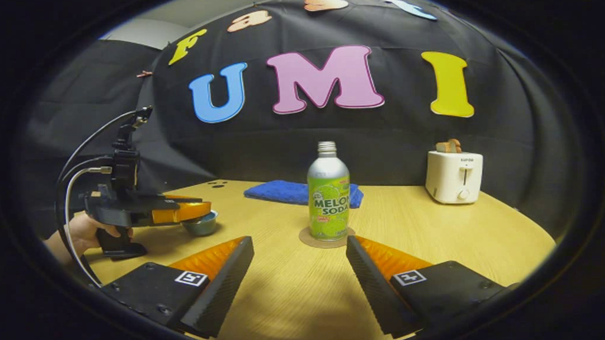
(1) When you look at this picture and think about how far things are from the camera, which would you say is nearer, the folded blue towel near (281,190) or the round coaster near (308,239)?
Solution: the round coaster
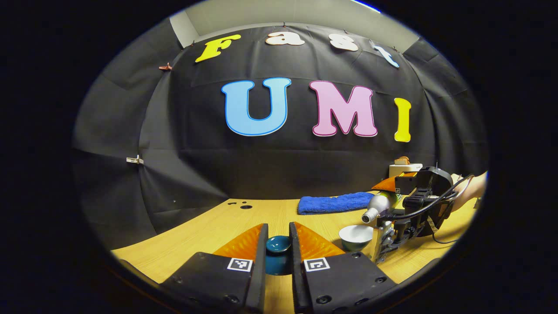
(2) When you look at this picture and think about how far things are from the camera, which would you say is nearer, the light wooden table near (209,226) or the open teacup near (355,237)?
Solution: the open teacup
